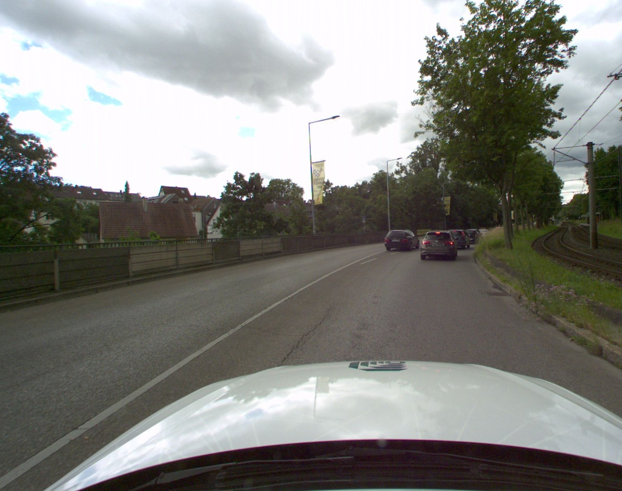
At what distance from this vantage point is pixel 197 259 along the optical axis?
46.9 feet

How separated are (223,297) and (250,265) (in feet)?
23.7

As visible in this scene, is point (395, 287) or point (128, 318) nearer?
point (128, 318)

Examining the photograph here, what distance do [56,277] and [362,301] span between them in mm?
7042

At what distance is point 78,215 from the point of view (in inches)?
690

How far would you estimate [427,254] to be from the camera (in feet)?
54.2

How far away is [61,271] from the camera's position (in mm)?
9311

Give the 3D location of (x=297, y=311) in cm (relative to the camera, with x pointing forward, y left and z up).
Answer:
(692, 19, -126)

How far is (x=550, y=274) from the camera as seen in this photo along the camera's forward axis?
27.5 ft

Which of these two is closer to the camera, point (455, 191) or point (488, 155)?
point (488, 155)

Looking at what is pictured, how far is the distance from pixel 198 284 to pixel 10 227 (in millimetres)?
12464

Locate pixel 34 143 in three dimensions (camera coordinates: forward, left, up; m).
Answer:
(16.85, 11.39, 4.33)

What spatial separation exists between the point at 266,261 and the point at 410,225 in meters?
53.4

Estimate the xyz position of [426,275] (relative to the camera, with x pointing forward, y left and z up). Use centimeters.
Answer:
(1142, -402, -101)

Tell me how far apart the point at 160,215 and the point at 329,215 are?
25.3 meters

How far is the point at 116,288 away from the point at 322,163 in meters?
20.7

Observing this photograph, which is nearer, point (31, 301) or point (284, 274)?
point (31, 301)

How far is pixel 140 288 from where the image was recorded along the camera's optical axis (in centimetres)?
1016

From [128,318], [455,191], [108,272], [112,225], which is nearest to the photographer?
[128,318]

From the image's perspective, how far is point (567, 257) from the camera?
15.5 metres

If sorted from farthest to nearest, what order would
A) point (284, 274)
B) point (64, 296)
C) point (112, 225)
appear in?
point (112, 225) > point (284, 274) > point (64, 296)

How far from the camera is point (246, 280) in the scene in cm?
1159

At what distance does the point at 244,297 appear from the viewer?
843cm
